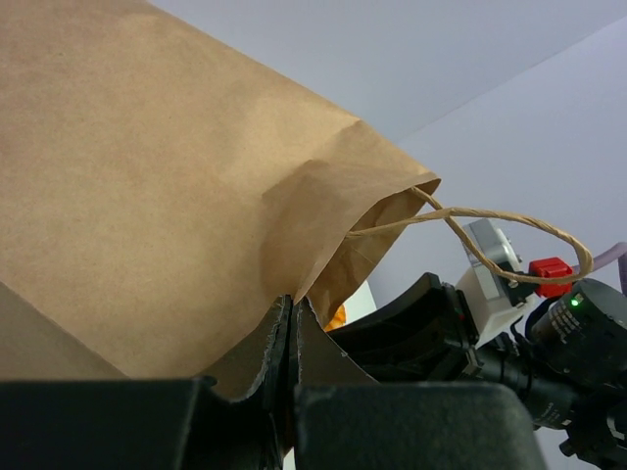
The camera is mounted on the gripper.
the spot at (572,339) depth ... 9.7 in
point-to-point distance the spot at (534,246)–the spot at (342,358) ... 33.3 in
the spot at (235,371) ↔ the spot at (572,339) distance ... 9.9 in
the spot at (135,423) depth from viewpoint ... 1.2 in
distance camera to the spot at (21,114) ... 6.4 in
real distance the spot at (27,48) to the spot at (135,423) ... 8.4 in
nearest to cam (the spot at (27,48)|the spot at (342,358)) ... The spot at (342,358)
